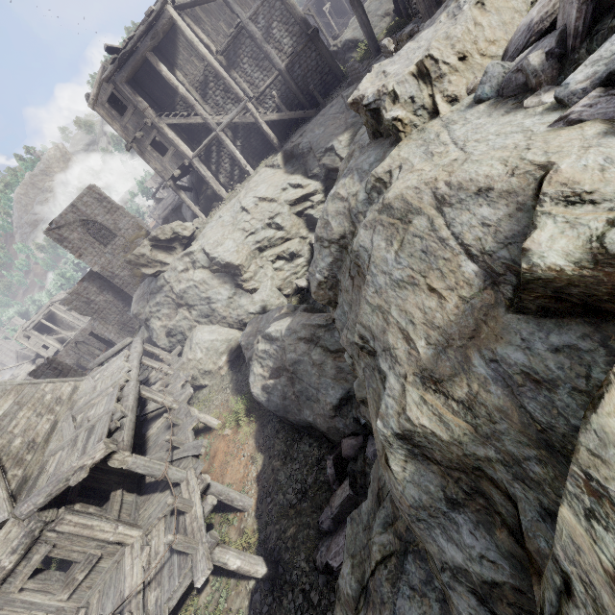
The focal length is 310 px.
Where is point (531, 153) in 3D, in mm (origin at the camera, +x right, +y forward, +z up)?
(1595, 2186, 1096)

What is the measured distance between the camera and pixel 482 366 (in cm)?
208

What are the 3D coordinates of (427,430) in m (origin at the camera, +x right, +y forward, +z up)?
(0.91, 2.34, -0.94)

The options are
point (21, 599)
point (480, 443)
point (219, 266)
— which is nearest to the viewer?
point (480, 443)

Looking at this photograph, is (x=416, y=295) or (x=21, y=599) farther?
(x=21, y=599)

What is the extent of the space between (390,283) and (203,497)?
12975mm

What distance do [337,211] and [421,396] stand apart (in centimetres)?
348

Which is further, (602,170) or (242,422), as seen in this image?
(242,422)

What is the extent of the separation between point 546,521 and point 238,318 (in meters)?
16.2

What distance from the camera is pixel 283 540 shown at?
344 inches

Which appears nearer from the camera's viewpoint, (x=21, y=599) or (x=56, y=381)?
(x=21, y=599)

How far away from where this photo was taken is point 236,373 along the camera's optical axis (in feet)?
53.2

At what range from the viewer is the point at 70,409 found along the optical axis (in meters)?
12.1

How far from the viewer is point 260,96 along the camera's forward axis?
1925 centimetres

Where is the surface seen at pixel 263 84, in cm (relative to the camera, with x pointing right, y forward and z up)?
(-268, 1886, 1370)

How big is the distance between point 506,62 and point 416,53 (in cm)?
182

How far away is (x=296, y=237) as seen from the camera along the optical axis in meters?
16.6

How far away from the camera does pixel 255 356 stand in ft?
38.2

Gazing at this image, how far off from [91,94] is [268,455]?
69.8 feet

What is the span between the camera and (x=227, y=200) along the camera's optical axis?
1908 cm

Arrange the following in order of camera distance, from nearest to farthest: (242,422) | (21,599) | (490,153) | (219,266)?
(490,153) → (21,599) → (242,422) → (219,266)

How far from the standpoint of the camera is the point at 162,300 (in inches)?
753

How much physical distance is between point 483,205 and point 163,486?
462 inches
